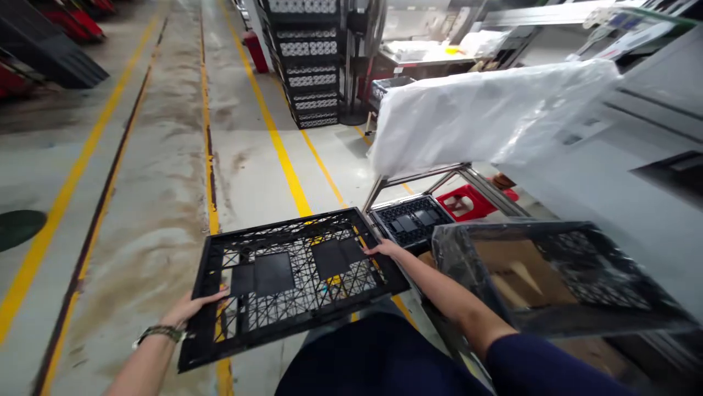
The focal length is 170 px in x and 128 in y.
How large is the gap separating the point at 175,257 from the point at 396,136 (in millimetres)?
1756

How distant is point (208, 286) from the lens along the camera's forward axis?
45.5cm

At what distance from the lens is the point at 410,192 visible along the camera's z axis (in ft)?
5.430

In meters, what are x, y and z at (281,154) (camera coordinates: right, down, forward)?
(-0.707, -0.617, 1.795)

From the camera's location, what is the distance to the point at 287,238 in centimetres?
66.1

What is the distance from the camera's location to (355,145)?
2.010 metres

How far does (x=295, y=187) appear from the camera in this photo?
1.600 meters

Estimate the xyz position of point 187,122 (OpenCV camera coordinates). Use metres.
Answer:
(-1.812, -1.148, 1.926)

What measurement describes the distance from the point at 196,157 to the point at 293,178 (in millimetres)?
1050

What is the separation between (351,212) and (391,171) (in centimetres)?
27.8

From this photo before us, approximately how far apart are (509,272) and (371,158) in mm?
904

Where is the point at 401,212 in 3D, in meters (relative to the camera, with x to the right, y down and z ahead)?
(0.388, 0.127, 1.276)

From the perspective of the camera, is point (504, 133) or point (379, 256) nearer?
point (379, 256)

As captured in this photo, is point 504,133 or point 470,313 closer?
point 470,313

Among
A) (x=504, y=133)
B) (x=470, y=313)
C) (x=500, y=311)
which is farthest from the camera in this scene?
(x=504, y=133)

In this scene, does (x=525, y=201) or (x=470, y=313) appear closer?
(x=470, y=313)

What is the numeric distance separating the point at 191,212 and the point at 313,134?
1581mm

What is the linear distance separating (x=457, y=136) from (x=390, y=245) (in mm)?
557

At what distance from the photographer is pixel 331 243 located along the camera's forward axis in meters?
0.622

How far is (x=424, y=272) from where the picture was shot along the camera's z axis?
38.1 cm

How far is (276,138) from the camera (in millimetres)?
1895

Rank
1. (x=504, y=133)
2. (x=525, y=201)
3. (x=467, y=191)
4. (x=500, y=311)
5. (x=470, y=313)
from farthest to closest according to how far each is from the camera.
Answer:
(x=525, y=201) > (x=467, y=191) > (x=504, y=133) > (x=500, y=311) > (x=470, y=313)

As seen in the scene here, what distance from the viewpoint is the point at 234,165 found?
5.673 ft
